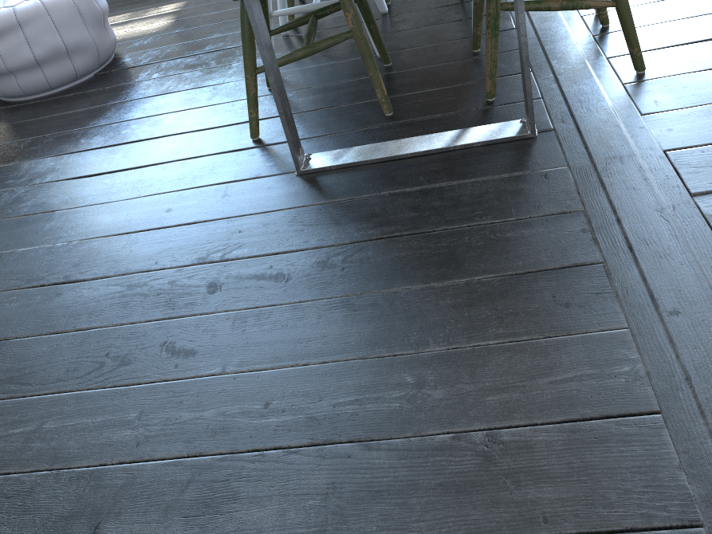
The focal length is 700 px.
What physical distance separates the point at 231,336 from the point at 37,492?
1.36 ft

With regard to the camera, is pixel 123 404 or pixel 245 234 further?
pixel 245 234

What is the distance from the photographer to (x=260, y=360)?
1318 mm

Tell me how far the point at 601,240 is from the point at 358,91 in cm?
103

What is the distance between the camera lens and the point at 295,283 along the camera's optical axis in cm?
147

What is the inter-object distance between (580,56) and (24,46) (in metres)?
2.01

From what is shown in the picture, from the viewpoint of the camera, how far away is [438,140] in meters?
1.77

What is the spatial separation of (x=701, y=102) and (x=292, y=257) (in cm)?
105

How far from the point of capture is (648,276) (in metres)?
1.26

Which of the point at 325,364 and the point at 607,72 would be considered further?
the point at 607,72

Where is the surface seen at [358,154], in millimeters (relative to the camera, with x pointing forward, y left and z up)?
(1806, -6, 293)

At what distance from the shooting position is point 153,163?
2.06 meters

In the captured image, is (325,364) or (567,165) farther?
(567,165)

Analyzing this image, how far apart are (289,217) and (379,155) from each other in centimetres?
30

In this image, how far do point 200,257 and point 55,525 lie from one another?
0.66 metres

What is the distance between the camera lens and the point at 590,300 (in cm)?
125

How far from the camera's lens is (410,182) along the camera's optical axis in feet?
5.49

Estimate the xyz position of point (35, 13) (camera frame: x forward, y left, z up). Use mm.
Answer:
(2556, 1207, 950)

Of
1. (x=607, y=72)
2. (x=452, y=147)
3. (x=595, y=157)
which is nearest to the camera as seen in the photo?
(x=595, y=157)

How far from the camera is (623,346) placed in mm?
1158

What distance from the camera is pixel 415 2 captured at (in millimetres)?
2661

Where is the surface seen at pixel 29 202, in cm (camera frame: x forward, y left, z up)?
(203, 95, 19)

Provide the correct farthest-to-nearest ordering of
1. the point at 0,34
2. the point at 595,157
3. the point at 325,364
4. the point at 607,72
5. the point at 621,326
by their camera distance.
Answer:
the point at 0,34 → the point at 607,72 → the point at 595,157 → the point at 325,364 → the point at 621,326
